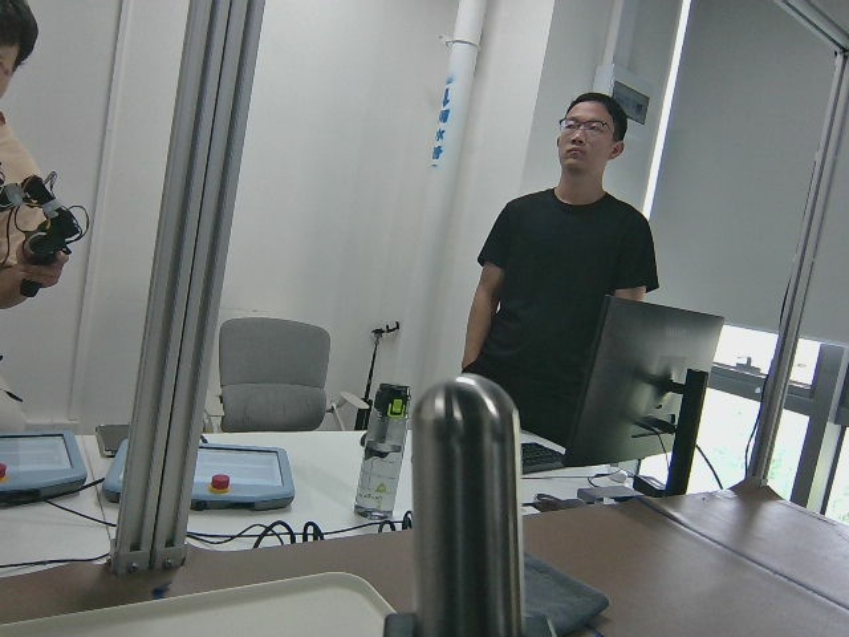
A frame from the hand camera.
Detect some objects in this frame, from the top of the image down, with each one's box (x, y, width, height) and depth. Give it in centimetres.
- black computer monitor: [565, 296, 158, 199]; 122.4 cm
- gray office chair: [219, 317, 111, 114]; 234.4 cm
- clear plastic bottle: [354, 384, 56, 136]; 107.0 cm
- blue gray control box: [0, 431, 88, 73]; 98.0 cm
- blue gray control box: [102, 441, 192, 70]; 101.5 cm
- black keyboard: [521, 442, 44, 33]; 155.9 cm
- dark gray cloth: [524, 552, 85, 84]; 66.5 cm

